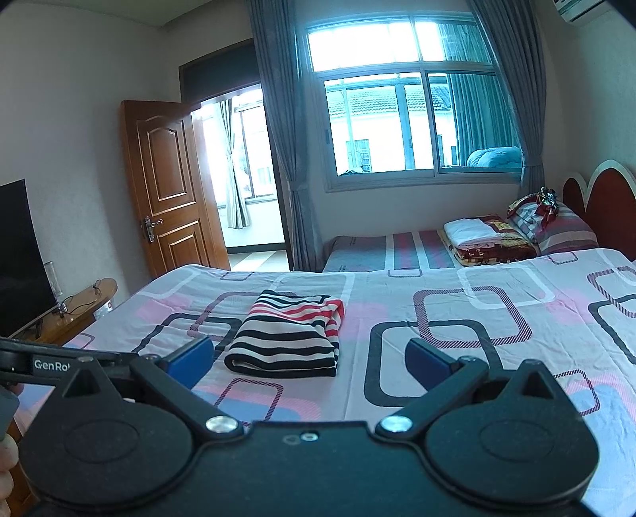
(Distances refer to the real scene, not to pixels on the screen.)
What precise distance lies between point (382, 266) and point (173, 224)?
1.59 m

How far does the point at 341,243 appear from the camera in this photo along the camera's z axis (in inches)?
84.97

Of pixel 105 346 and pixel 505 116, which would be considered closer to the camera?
pixel 105 346

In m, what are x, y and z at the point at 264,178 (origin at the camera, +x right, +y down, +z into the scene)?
(-0.644, -1.253, 3.689)

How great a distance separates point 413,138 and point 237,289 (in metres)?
2.00

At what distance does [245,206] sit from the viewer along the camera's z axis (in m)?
3.93

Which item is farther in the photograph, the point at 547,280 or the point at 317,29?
the point at 317,29

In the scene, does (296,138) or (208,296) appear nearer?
(208,296)

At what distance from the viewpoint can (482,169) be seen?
1.96 m

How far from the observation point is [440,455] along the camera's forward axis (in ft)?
0.15

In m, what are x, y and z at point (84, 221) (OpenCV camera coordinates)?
(-1.425, -0.328, 1.403)

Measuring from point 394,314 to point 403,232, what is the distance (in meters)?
1.69

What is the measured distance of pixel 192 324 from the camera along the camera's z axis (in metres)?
0.72

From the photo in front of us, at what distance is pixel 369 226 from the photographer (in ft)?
7.37

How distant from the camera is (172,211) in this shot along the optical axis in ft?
6.83

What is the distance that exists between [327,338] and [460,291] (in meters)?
0.39

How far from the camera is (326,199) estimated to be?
224.2cm
